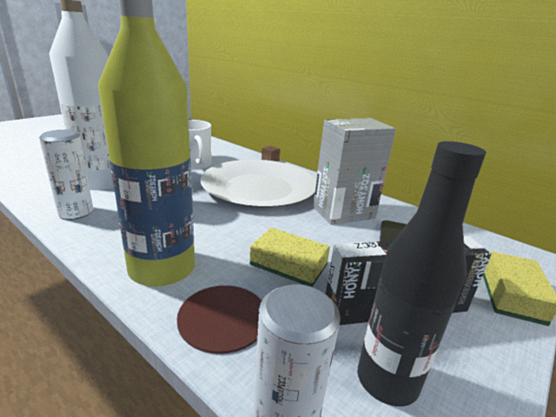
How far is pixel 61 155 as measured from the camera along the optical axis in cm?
51.1

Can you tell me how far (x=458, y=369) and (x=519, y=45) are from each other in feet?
2.367

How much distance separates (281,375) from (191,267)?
0.872 ft

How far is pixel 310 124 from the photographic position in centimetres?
115.4

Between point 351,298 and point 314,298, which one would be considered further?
point 351,298

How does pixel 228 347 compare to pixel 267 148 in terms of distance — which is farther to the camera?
pixel 267 148

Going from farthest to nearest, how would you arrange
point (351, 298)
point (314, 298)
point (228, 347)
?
1. point (351, 298)
2. point (228, 347)
3. point (314, 298)

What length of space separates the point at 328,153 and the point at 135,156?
1.062 feet

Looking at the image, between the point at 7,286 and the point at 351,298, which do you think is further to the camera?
the point at 7,286

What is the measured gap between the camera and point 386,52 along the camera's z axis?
0.934m

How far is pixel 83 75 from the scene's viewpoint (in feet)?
1.877

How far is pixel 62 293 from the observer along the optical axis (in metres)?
1.448

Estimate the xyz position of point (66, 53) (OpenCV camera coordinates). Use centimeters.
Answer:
(-33.4, -24.4, 55.4)

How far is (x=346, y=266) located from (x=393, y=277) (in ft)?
0.294

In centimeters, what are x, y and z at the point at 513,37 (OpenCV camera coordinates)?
(49.8, -36.1, 76.0)

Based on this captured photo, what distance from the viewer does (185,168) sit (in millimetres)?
399

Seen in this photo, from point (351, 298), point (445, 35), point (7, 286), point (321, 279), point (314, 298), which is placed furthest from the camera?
point (7, 286)

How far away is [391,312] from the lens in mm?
285

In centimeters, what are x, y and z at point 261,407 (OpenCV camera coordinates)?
(-1.2, 14.3, 25.4)

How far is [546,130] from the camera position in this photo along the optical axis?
2.539ft

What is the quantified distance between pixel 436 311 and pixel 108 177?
0.604 metres

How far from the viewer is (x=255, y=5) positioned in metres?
1.144

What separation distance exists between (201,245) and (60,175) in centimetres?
23.5
